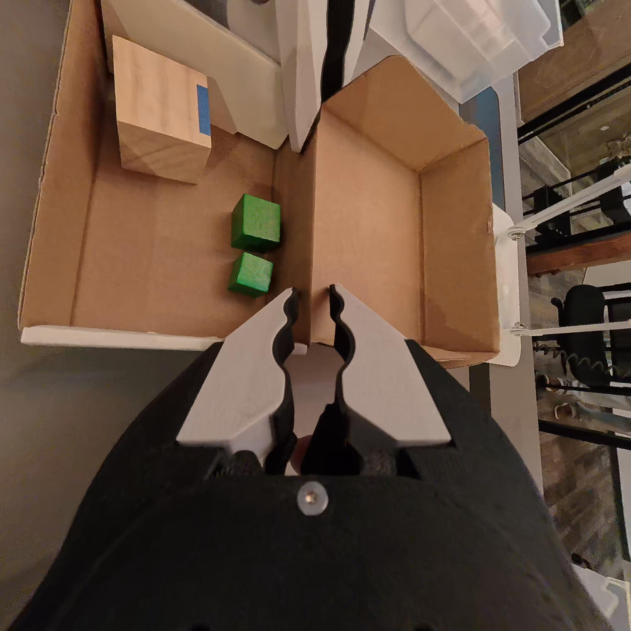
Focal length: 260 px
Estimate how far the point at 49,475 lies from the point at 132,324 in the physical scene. 7.4cm
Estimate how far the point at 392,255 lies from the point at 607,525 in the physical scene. 459.5cm
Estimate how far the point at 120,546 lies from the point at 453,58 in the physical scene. 45.7cm
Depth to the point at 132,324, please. 13.8cm
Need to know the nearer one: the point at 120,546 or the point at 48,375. The point at 120,546
